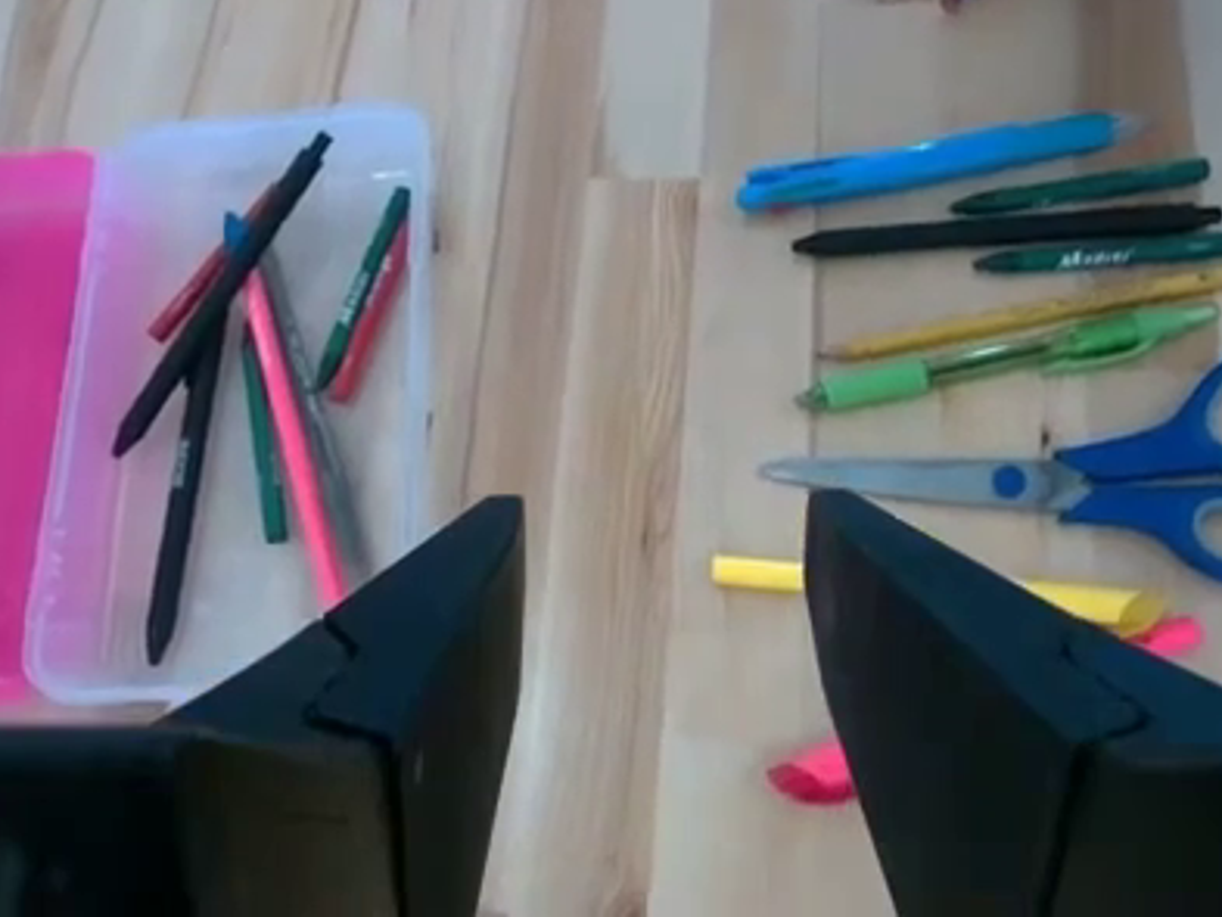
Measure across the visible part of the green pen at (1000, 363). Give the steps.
Physical size ≈ 14.1 cm
Opposite edges: (801, 404), (1218, 319)
Apparent size = √((1218 - 801)² + (404 - 319)²) = 426 px
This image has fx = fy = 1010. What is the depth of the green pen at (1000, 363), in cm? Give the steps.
Depth = focal length × physical size / apparent size = 1010 × 14.1 / 426 = 33.4 cm
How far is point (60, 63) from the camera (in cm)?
46.8
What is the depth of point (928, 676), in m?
0.077
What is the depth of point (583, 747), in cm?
32.7
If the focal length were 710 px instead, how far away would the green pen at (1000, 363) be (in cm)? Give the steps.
Depth = focal length × physical size / apparent size = 710 × 14.1 / 426 = 23.5 cm
